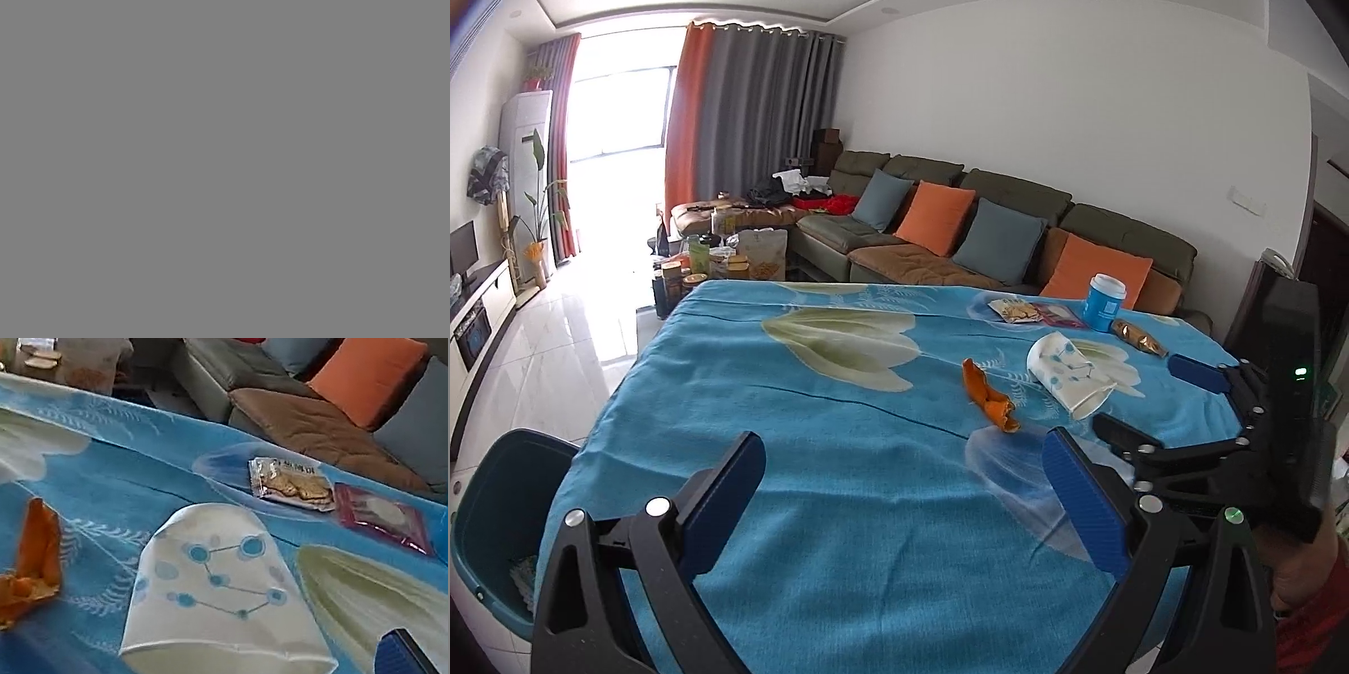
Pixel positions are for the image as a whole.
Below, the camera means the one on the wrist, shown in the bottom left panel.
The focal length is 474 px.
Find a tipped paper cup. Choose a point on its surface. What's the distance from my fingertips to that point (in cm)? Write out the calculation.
Where the fingertips would meet: pixel (188, 639), depth ≈ 12.9 cm
Tipped paper cup: pixel (225, 599), depth ≈ 19.2 cm
Ahead = object depth - fingertip depth = 19.2 - 12.9 = 6.3 cm
Right of the fingertips ≈ 1.6 cm
Down from the fingertips ≈ 0.0 cm
Straight-line distance = √(ahead² + right² + down²) = √(6.3² + 1.6² + 0.0²) = 6.5 cm
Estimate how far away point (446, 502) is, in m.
1.325
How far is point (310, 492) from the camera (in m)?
0.358
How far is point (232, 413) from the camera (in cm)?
181.4
